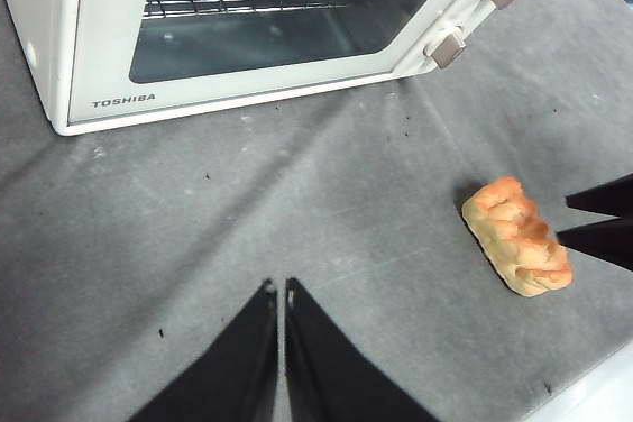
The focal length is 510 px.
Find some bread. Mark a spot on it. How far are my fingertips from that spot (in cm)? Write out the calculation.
Where the fingertips would meet: at (282, 275), depth: about 13.3 cm
Bread: at (529, 260), depth: about 42.7 cm
Forward = object depth - fingertip depth = 42.7 - 13.3 = 29.4 cm
Right of the fingertips: about 20.6 cm
Down from the fingertips: about 4.7 cm
Total distance = sqrt(forward^2 + right^2 + down^2) = sqrt(29.4^2 + 20.6^2 + 4.7^2) = 36.2 cm
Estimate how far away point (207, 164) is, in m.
0.40
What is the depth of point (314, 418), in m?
0.07
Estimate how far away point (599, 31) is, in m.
0.79
